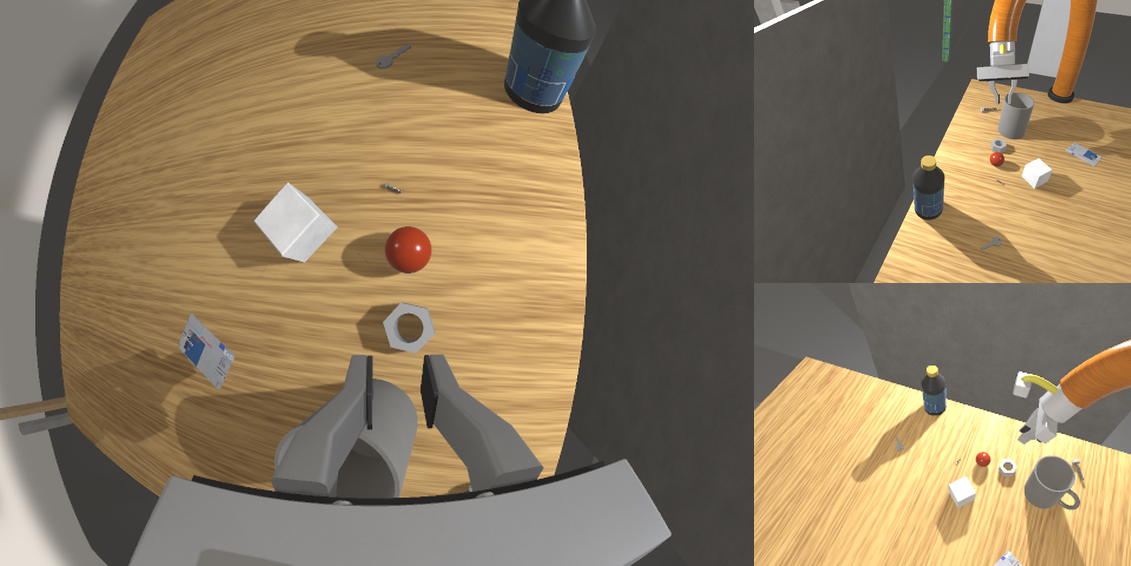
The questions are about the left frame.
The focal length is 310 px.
I want to know how far the card located at [205, 352] is from the camera. (in cm) Roughly is fine. Say it as you would aloud. Thirty-two centimetres
For this image, determine the depth of the ball located at [408, 249]. (in cm) Roughly is fine. Say it as you would aloud. Twenty-four centimetres
Between the card located at [205, 352] and the nut located at [393, 331], how far is it, in cm? Roughly is fine. Say it as you would aloud. Twenty-three centimetres
Is the point at [88, 315] out past 20 centimetres from the camera? Answer yes or no. Yes
At what distance from the camera does the bottle located at [546, 52] appear, in cm? Roughly is fine. Say it as you would aloud. Seventeen centimetres
From this vantage point, how far off is the key located at [388, 59], in cm? Roughly is fine. Say it as you would aloud. Twenty-nine centimetres
I want to know how far the nut located at [393, 331] is from the camera. (in cm) Roughly is fine. Say it as you would aloud. Twenty-six centimetres
What's the depth to the cube located at [294, 225], in cm? Roughly is fine. Say it as you would aloud. Twenty-five centimetres
